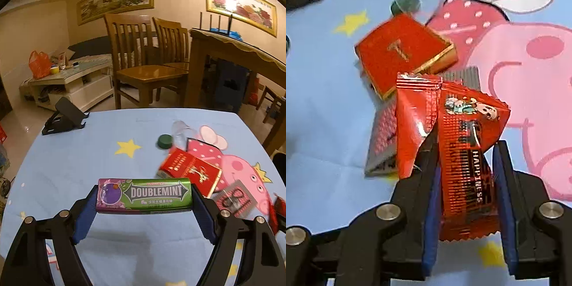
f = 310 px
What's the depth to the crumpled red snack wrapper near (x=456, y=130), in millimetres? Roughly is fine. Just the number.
116
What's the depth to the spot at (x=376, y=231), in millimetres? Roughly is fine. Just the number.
77
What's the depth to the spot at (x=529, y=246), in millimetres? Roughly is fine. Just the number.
73
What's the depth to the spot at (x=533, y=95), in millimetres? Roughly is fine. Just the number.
194
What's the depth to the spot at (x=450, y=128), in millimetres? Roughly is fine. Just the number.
117
